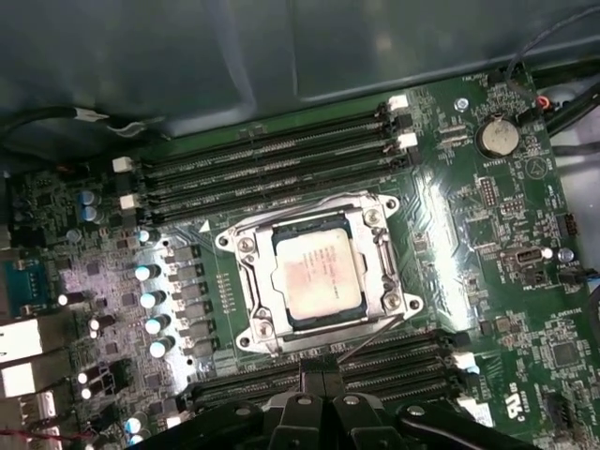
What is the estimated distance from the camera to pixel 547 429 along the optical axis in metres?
0.197

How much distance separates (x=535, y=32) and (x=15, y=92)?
0.233m

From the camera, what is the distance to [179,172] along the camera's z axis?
0.678 ft

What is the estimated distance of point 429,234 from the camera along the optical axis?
20.4 cm

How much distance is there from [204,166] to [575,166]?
0.219m

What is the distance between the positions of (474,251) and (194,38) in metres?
0.172

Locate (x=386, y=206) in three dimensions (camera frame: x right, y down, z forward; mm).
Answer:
(49, -12, 206)

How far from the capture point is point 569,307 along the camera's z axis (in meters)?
0.201

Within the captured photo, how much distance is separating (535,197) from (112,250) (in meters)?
0.237

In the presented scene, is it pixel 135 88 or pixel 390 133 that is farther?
pixel 390 133

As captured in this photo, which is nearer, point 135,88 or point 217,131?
point 135,88

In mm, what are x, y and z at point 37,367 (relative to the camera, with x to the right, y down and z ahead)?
(-126, 68, 179)

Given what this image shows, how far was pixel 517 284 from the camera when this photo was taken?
0.202m

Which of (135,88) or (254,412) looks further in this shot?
(135,88)

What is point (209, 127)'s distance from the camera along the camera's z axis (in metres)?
0.210

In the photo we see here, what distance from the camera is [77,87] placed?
147 mm

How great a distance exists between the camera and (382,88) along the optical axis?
0.205m

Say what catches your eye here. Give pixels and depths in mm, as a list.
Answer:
- cpu cover [370, 244]: 198 mm
